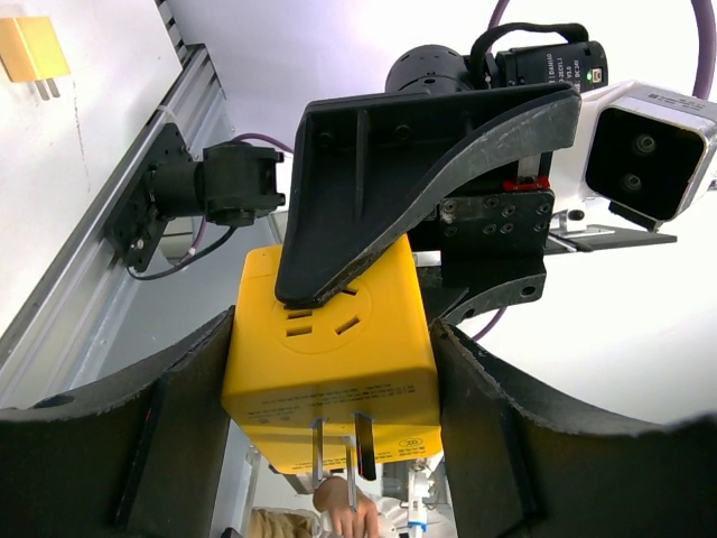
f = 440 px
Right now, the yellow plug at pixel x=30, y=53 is 0.344 m from the gripper tips.
